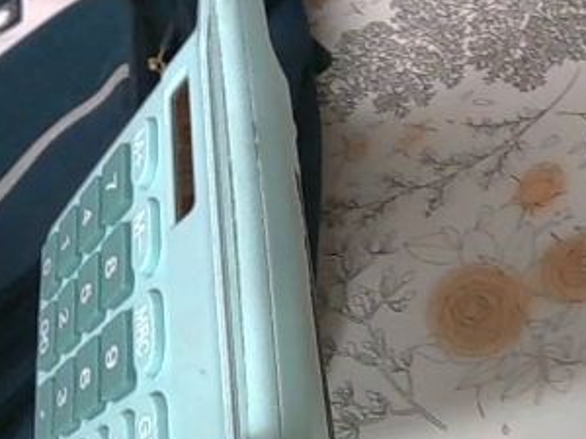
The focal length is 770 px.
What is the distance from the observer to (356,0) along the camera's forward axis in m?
0.411

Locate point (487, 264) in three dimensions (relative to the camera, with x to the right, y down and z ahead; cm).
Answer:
(7.6, 1.8, 30.2)

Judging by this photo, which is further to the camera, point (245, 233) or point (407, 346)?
point (407, 346)

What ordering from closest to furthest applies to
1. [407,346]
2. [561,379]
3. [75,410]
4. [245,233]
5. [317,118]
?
[245,233], [75,410], [561,379], [407,346], [317,118]

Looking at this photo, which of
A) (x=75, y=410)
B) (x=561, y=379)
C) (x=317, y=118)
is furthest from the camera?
(x=317, y=118)

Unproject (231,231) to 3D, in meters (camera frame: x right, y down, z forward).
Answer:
(-0.009, 0.002, 0.105)

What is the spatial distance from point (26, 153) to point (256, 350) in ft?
0.848

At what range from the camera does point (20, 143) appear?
33.3 centimetres

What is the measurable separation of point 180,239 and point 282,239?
1.82 inches

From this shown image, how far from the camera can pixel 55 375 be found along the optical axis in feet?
0.640

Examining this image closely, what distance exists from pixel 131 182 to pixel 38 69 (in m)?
0.214

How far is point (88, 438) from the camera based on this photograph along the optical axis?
0.168 m

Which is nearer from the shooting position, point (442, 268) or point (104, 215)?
point (104, 215)

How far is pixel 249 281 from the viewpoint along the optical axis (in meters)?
0.099

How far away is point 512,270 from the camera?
29.5 centimetres

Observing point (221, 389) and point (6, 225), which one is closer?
point (221, 389)

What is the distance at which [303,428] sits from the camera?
9.2 centimetres

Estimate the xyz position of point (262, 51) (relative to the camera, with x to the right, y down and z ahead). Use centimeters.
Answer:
(-0.5, -2.5, 11.5)

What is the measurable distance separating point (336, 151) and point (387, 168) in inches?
1.29

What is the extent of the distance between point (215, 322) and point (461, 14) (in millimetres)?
288

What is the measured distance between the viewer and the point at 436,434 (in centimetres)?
28.3

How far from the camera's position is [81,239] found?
0.196 metres

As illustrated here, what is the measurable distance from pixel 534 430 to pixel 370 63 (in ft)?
0.649
